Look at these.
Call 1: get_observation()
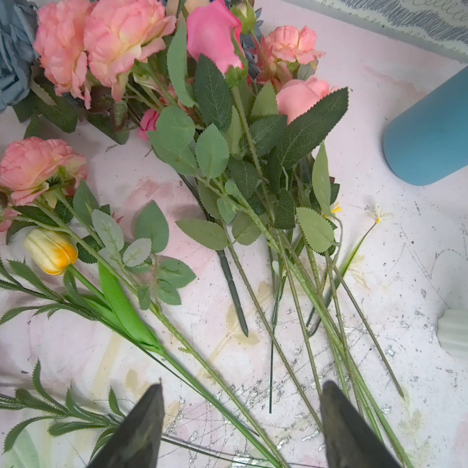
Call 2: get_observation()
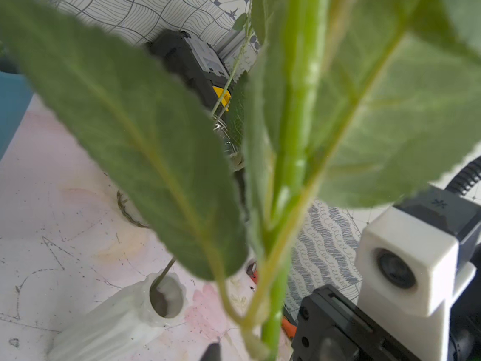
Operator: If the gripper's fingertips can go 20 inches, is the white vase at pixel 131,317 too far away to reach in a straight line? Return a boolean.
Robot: false
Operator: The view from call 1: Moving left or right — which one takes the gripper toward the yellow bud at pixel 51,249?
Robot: left
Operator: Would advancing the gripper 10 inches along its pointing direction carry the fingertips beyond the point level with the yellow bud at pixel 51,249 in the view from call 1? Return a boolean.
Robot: true
